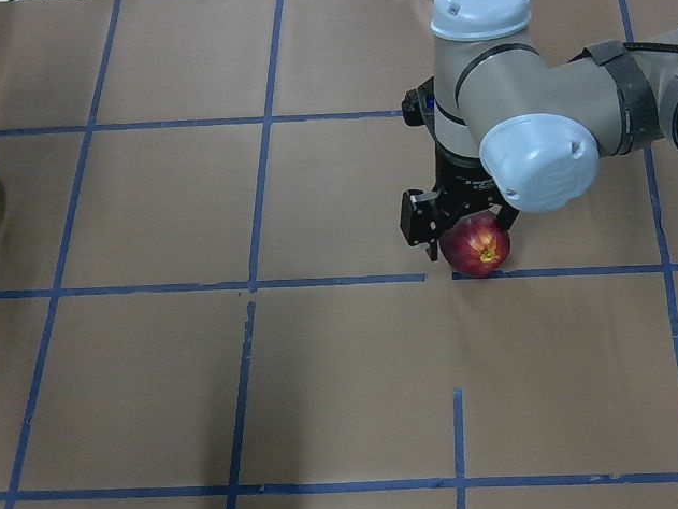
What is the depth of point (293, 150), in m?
0.97
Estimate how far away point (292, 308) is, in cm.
87.7
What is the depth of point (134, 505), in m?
0.80
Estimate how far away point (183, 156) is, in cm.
98.3
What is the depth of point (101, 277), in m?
0.91
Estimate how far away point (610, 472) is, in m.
0.78
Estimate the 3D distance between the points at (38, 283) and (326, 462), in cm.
42.6
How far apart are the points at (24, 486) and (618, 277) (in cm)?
69.4
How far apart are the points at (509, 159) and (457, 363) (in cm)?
36.2
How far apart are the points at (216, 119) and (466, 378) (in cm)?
48.8
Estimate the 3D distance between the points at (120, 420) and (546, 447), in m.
0.47
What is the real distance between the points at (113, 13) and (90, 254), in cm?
39.8
